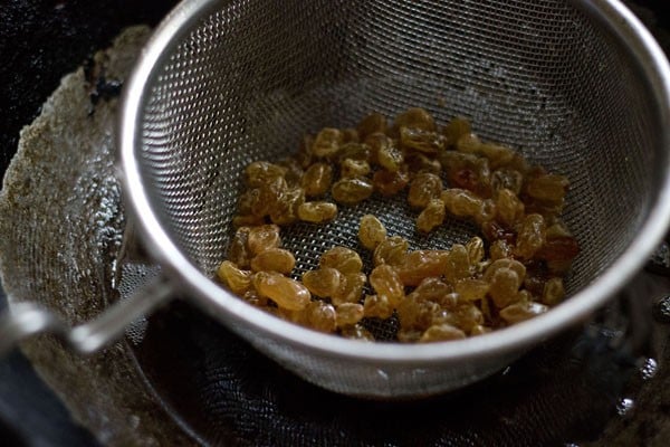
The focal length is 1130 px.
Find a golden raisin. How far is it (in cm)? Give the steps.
Location: (281, 289)
Endpoints: (254, 276), (308, 303)
Size in pixels = sqrt((308 - 254)^2 + (303 - 276)^2) = 60 px
Real size: about 1.5 cm
Depth = focal length * real size / size in pixels = 1130 * 1.5 / 60 = 28.2 cm
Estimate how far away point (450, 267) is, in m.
0.288
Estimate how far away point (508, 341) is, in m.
0.239
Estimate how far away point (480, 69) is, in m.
0.321
